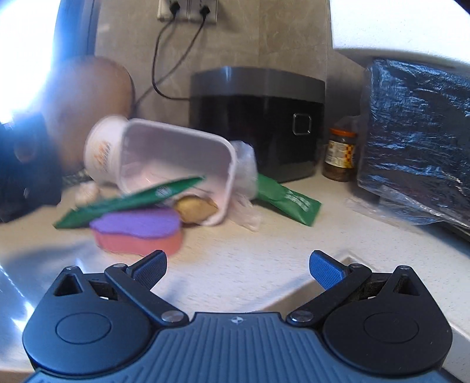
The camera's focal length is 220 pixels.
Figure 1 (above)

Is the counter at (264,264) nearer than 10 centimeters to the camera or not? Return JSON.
{"answer": false}
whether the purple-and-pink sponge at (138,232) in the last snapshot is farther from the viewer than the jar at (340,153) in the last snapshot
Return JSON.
{"answer": false}
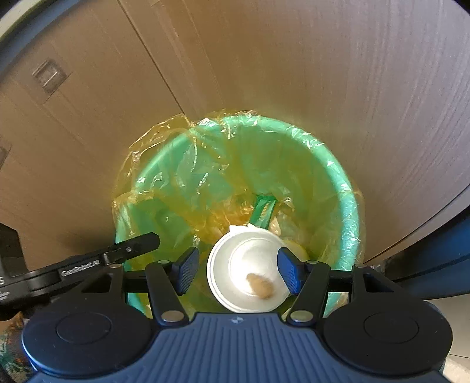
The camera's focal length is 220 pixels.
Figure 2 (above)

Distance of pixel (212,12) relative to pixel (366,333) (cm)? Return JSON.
{"answer_cm": 29.0}
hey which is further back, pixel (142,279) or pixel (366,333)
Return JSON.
{"answer": "pixel (142,279)"}
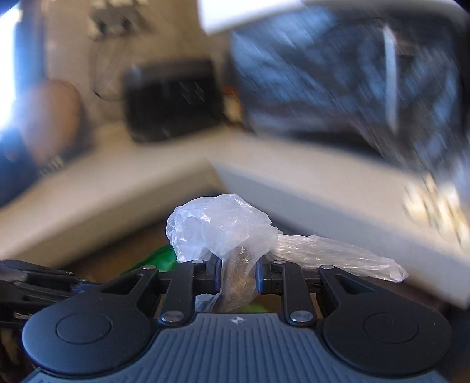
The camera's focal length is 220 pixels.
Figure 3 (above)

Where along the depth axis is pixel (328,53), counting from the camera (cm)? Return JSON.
{"answer_cm": 28.1}
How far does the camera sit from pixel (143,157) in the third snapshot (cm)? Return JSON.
{"answer_cm": 44.9}
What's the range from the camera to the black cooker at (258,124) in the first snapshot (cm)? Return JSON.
{"answer_cm": 36.5}
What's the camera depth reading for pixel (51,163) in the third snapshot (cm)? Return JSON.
{"answer_cm": 49.0}
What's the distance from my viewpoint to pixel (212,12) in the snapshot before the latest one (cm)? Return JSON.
{"answer_cm": 18.1}
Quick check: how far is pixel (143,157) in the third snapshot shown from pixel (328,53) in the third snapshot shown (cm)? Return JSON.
{"answer_cm": 41.7}
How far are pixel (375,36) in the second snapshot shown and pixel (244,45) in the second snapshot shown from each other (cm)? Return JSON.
{"answer_cm": 14.6}
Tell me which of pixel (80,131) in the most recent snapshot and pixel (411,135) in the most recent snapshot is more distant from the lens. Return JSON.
{"answer": "pixel (80,131) in the most recent snapshot"}
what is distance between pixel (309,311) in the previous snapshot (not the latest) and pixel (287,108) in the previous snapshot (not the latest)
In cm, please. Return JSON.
{"answer_cm": 25.0}
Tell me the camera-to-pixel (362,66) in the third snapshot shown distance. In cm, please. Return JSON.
{"answer_cm": 24.8}
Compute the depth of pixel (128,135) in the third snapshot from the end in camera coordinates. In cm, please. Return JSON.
{"answer_cm": 27.5}
